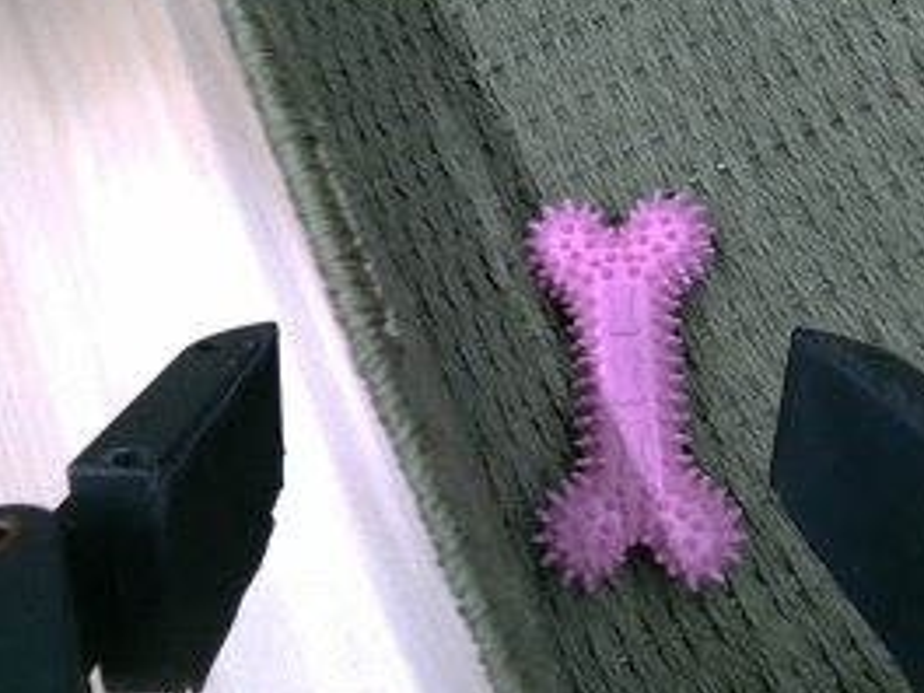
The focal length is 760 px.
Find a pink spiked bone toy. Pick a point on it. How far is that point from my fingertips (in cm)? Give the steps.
Where the fingertips would meet: at (514, 359), depth: about 11.2 cm
Pink spiked bone toy: at (638, 498), depth: about 21.4 cm
Forward = object depth - fingertip depth = 21.4 - 11.2 = 10.2 cm
Right of the fingertips: about 4.3 cm
Down from the fingertips: about 4.5 cm
Straight-line distance = sqrt(forward^2 + right^2 + down^2) = sqrt(10.2^2 + 4.3^2 + 4.5^2) = 11.9 cm
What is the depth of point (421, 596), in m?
0.25
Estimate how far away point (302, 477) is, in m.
0.26
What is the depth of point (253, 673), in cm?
25.3
